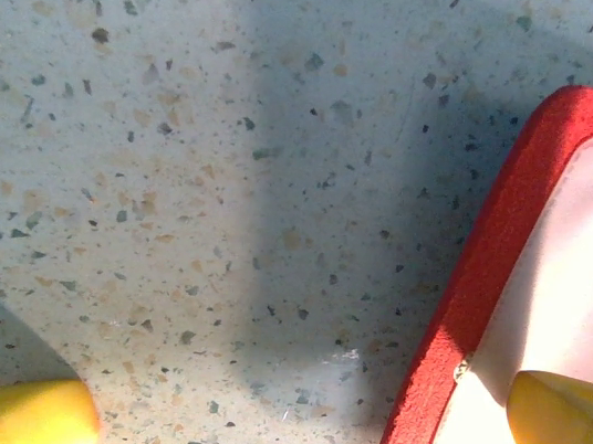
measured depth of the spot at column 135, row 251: 8.1 centimetres.
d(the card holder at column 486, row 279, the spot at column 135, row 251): 6.8 centimetres.
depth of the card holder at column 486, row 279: 8.4 centimetres.
